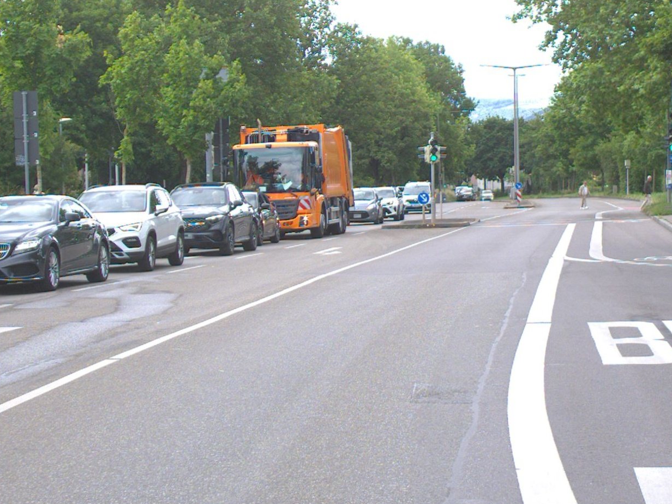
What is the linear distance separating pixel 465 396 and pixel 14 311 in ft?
31.7

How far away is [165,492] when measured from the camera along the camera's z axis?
8.90 m

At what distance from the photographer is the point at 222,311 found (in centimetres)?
2067

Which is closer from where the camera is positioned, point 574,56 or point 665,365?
point 665,365

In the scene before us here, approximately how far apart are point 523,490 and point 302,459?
4.91ft

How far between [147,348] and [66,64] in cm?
3085

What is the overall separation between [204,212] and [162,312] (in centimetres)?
2055

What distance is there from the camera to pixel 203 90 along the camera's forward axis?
203 feet

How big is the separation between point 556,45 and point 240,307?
5510cm

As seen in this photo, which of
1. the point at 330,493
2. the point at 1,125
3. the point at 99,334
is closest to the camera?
the point at 330,493

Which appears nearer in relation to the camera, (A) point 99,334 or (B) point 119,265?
(A) point 99,334

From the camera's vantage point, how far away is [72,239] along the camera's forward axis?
2718 centimetres

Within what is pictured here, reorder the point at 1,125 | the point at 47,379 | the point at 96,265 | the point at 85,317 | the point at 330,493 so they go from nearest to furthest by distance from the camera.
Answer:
the point at 330,493, the point at 47,379, the point at 85,317, the point at 96,265, the point at 1,125

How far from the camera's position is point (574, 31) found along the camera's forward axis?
73.8 meters

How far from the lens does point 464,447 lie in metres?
10.5

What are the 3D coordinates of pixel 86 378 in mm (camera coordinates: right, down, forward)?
(-1827, 924, 13713)

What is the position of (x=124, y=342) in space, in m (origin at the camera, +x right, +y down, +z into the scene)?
(-1.90, 0.80, 16.81)

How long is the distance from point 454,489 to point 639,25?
208ft

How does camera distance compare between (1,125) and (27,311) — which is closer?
(27,311)

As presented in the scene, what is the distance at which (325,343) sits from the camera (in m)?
16.6

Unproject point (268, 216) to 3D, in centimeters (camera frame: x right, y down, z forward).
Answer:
(-160, -85, 4466)

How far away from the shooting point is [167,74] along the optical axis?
5440cm

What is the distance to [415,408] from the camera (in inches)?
474
